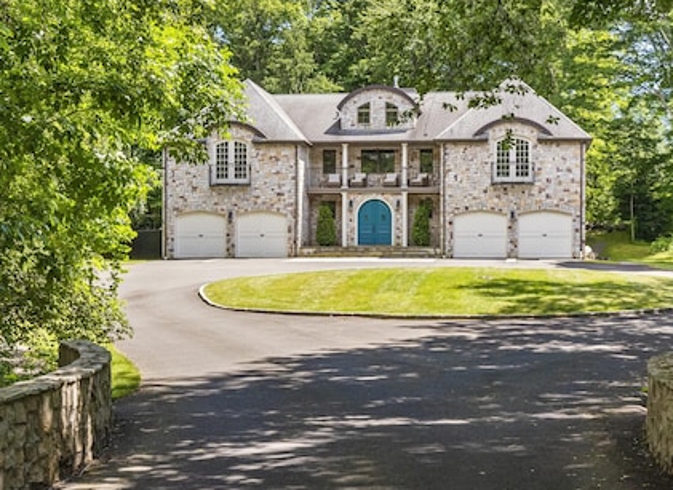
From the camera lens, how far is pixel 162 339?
55.8 ft

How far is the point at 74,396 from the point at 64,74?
13.6 feet

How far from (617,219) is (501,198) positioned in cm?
1373

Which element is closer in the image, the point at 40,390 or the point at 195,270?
the point at 40,390

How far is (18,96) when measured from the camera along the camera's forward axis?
882 cm

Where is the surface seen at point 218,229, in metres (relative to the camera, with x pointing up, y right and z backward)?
(0.86, -6.17, -39.39)

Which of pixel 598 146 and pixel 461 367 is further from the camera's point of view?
pixel 598 146

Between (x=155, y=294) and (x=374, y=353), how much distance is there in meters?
11.6

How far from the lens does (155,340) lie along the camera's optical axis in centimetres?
1680

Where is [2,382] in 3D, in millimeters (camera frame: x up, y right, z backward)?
(-1628, -3970, -9158)

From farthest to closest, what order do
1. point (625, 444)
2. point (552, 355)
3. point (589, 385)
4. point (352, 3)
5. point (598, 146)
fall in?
point (352, 3) > point (598, 146) > point (552, 355) > point (589, 385) > point (625, 444)

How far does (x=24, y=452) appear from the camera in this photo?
265 inches

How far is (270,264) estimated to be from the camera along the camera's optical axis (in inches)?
1299

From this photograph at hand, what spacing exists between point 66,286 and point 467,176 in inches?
1131

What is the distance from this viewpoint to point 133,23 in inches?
423

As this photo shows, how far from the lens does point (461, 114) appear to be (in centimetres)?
3895

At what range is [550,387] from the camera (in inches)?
452

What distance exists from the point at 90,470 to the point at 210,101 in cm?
636

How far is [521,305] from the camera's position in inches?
830

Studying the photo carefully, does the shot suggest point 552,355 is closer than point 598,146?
Yes

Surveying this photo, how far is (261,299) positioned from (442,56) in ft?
44.5

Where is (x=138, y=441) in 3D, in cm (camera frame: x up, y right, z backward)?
(-228, -229, -890)

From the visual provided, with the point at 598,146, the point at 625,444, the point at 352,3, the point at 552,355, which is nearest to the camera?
the point at 625,444
